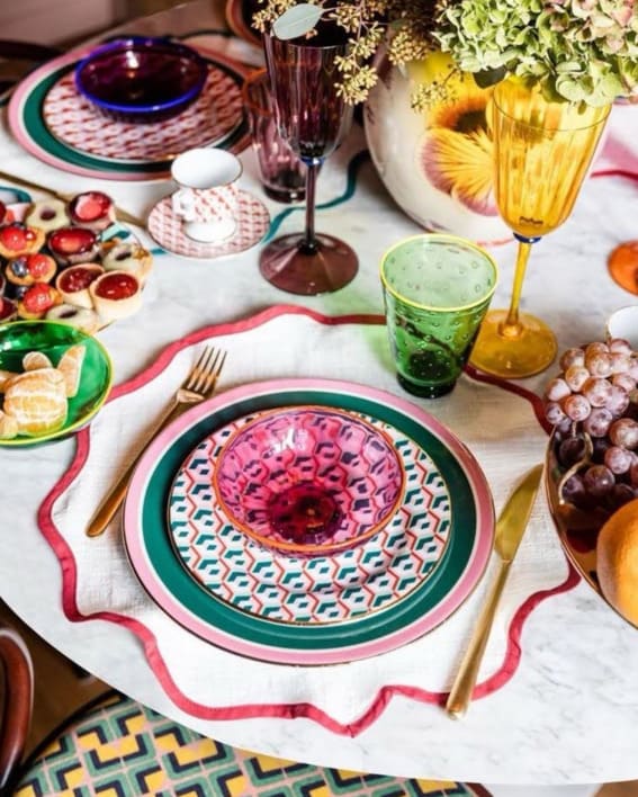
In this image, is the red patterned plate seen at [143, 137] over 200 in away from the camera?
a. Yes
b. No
b

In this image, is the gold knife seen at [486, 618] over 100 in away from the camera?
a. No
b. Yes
a

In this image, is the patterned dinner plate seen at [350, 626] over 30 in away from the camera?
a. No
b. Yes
b

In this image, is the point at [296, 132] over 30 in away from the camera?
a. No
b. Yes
b

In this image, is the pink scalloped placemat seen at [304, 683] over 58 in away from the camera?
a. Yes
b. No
b

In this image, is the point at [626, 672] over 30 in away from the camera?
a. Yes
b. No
a

